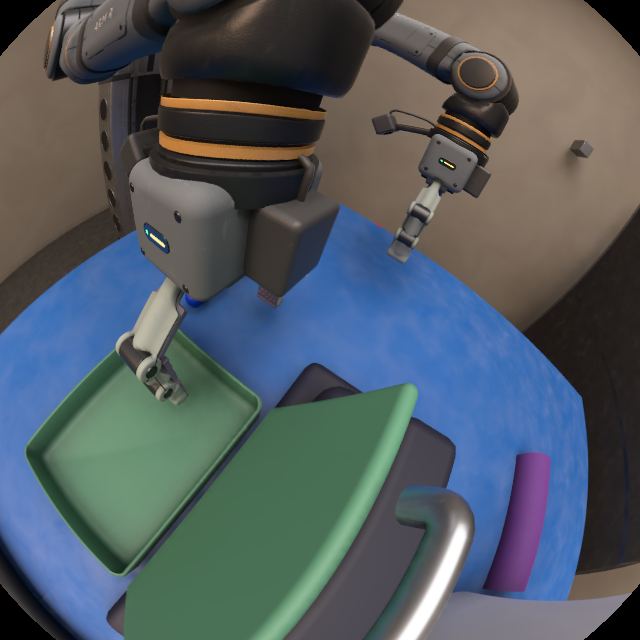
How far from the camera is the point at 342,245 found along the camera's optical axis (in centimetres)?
36.0

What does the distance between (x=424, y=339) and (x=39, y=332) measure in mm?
451

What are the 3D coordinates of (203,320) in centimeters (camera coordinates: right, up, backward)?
(-11.1, 0.0, -22.0)

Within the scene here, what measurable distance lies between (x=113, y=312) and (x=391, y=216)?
1.592 metres

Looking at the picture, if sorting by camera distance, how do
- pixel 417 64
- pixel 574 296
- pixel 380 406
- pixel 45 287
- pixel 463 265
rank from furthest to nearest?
pixel 463 265
pixel 45 287
pixel 574 296
pixel 417 64
pixel 380 406

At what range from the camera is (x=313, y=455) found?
81 millimetres

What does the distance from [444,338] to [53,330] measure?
0.468 metres

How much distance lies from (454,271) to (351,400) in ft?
5.468

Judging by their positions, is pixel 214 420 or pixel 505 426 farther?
pixel 505 426

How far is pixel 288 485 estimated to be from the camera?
0.075m

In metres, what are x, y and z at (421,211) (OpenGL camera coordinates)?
(0.096, 0.103, -0.208)

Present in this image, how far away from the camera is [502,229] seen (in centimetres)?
113.0

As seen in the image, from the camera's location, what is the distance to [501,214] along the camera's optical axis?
1084 millimetres

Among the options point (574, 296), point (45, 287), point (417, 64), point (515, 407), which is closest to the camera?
point (417, 64)

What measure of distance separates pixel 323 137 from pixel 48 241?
2016mm

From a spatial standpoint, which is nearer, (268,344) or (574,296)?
(268,344)

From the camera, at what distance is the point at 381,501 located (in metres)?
0.124

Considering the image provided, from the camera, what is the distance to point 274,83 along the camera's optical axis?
0.140 feet

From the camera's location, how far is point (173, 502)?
121mm

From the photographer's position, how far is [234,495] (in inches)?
3.62

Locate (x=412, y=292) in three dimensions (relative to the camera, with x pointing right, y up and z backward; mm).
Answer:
(134, 40, -344)

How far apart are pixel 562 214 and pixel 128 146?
173.5 centimetres

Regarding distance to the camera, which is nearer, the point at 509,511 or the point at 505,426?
the point at 509,511
